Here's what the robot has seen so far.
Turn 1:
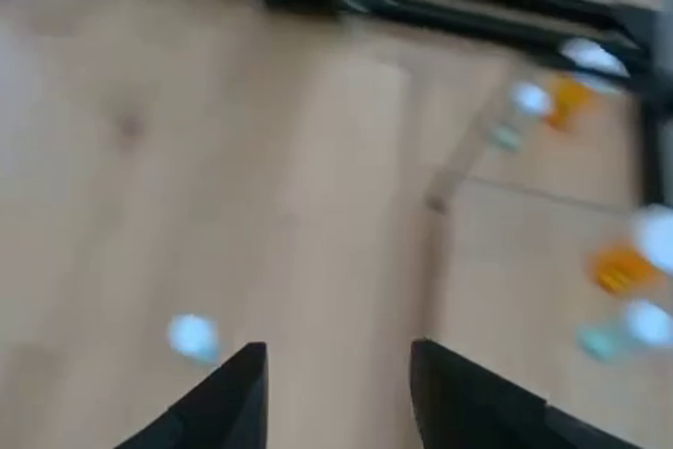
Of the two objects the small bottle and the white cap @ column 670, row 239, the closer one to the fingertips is the white cap.
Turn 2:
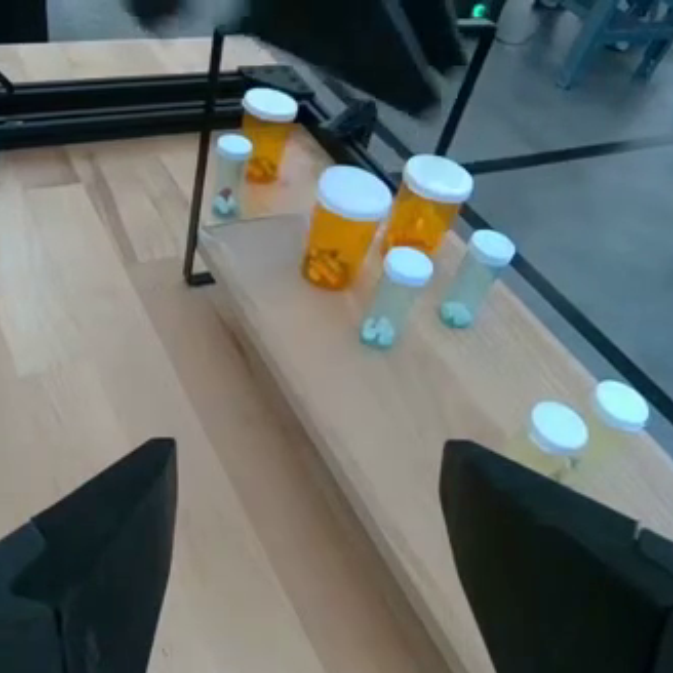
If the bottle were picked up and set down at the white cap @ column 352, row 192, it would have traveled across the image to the left.
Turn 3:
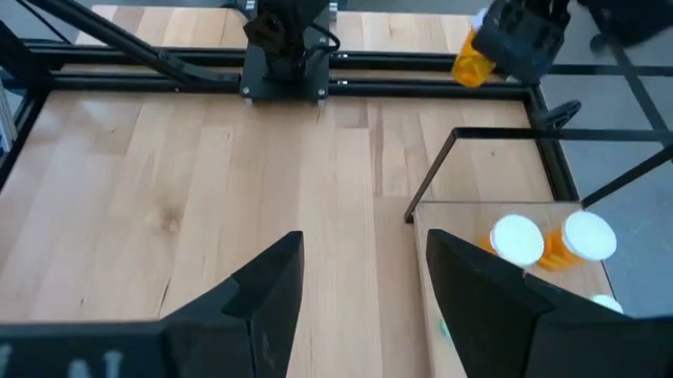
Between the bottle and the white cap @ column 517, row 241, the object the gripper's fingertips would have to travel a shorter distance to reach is the white cap.
